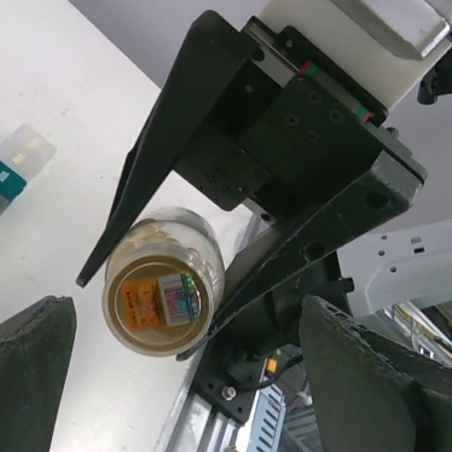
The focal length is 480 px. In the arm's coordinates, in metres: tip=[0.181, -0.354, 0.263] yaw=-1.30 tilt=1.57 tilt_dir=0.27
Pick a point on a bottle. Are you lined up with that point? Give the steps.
Bottle: pixel (163, 290)
Where the gripper would land if lowered vertically: (134, 340)
Error right in the picture ~ 0.001 m
Error up in the picture ~ 0.013 m
Picture right, in the arm's axes = (cos(yaw), sin(yaw)) = (cos(-1.30), sin(-1.30)) = (0.267, -0.964)
Picture up, in the arm's axes = (-sin(yaw), cos(yaw)) = (0.964, 0.267)
Move = error right * picture right + error up * picture up = 0.001 * (0.267, -0.964) + 0.013 * (0.964, 0.267) = (0.013, 0.003) m
Target = tip + move = (0.181, -0.354) + (0.013, 0.003) = (0.194, -0.351) m
Length of the move = sqrt(0.013**2 + 0.003**2) = 0.013 m
Lined up (within 0.02 m)? 0.013 < 0.02, so yes
